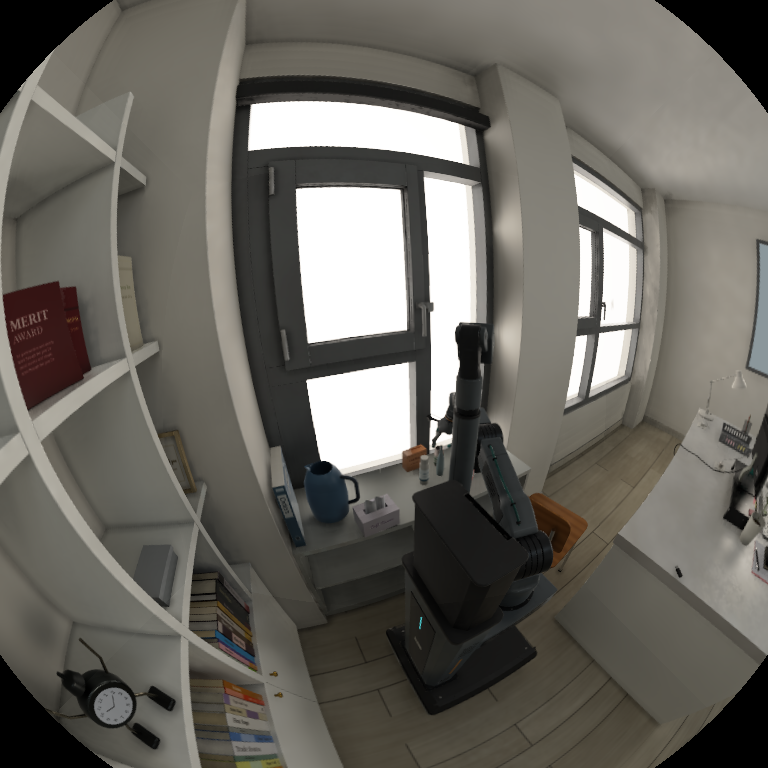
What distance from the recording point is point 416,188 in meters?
0.969

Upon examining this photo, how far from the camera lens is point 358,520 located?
0.973 metres

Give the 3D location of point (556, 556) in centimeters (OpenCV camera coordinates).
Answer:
(76.2, 76.2, 92.5)

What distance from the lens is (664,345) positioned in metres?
2.130

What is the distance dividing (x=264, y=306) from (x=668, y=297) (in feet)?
12.725

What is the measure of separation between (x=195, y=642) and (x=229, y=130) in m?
1.365

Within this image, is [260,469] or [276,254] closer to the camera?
[260,469]

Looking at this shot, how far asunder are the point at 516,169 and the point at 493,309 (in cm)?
71.3

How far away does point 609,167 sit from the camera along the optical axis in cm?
132.5

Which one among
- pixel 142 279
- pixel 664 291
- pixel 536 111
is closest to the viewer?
pixel 142 279

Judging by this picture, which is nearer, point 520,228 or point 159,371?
point 159,371

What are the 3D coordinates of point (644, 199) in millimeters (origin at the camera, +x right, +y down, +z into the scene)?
(2748, -1946, 1600)

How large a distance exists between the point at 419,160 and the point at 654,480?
3.024 m

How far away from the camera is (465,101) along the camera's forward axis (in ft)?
2.831

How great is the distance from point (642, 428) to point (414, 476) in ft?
10.448

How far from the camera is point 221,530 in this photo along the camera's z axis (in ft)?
2.323

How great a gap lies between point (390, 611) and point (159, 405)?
142.8 centimetres

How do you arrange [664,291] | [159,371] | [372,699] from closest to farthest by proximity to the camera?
[159,371] < [372,699] < [664,291]

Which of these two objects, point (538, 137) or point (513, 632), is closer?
point (513, 632)

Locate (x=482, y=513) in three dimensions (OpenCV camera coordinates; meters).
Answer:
(0.165, 0.217, 0.422)

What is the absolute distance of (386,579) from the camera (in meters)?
1.307

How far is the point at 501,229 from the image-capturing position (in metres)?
1.123

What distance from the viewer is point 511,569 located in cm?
29.7
